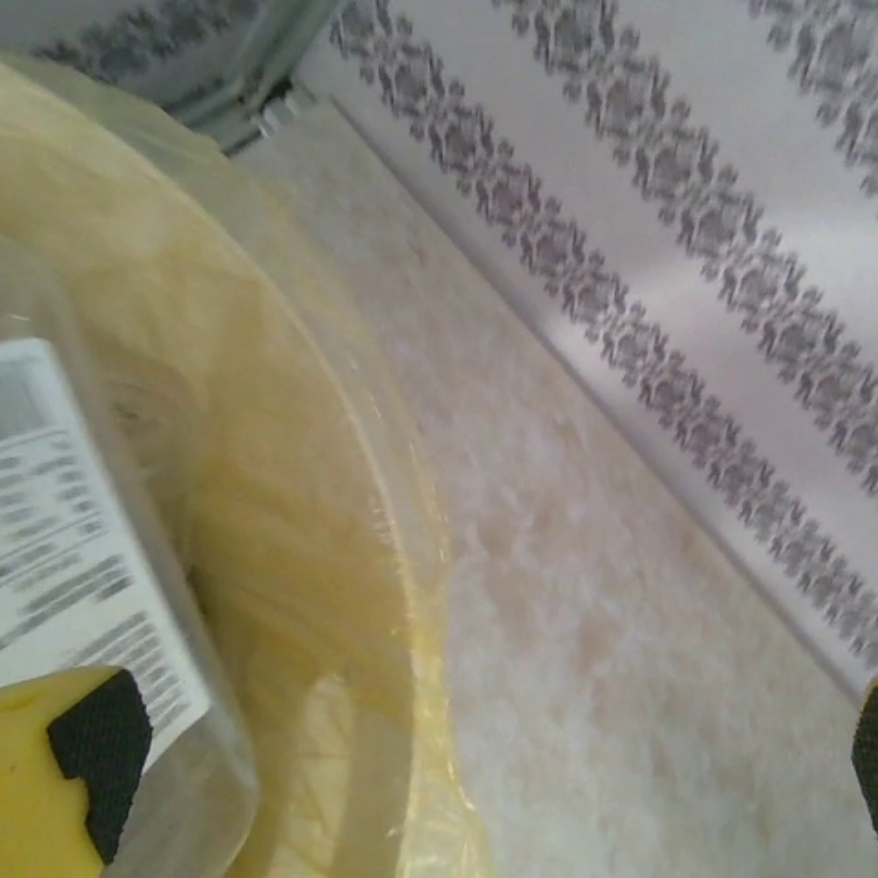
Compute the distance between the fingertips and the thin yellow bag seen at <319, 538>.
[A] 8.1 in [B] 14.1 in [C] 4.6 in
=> C
